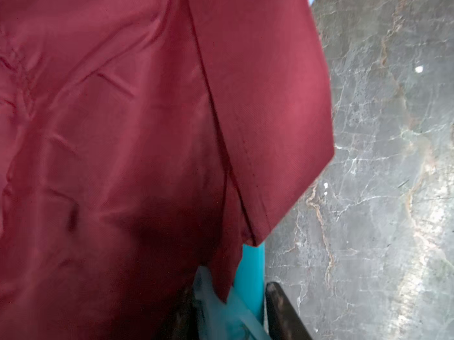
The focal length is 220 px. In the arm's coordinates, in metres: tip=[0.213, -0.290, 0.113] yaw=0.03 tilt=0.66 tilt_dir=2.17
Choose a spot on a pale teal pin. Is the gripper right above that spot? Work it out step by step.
Pale teal pin: pixel (217, 318)
Going straight down, the gripper lands at: (231, 294)
Offset right in the picture: about 0.005 m (measured in the arm's xy plane; from this camera angle, the point appears left of the landing spot)
Offset up in the picture: about 0.003 m
Picture right, in the arm's axes = (cos(yaw), sin(yaw)) = (cos(0.03), sin(0.03)) = (1.000, 0.030)
Picture up, in the arm's axes = (-sin(yaw), cos(yaw)) = (-0.030, 1.000)
Move = offset right * picture right + offset up * picture up = 0.005 * (1.000, 0.030) + 0.003 * (-0.030, 1.000) = (0.005, 0.003) m
Target = tip + move = (0.213, -0.290) + (0.005, 0.003) = (0.218, -0.287) m
Distance to move = sqrt(0.005^2 + 0.003^2) = 0.006 m
Lined up (within 0.02 m)? 0.006 < 0.02, so yes
